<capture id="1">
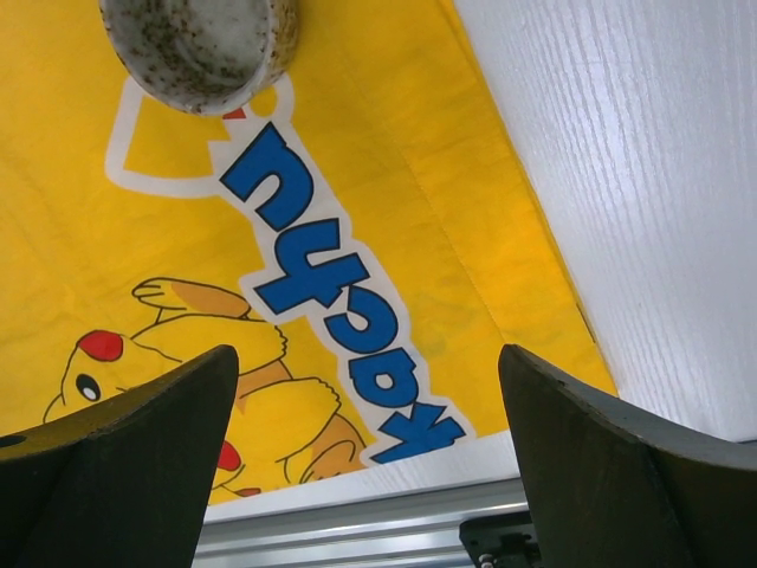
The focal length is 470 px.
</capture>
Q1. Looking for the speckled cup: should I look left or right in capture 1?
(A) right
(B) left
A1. (B) left

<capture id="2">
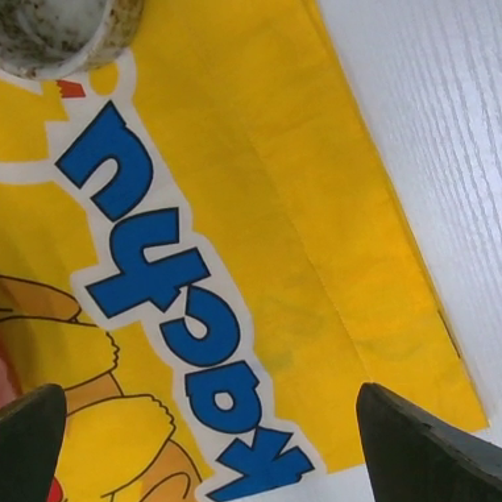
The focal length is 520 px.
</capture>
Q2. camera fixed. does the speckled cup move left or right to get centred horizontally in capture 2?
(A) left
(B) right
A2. (B) right

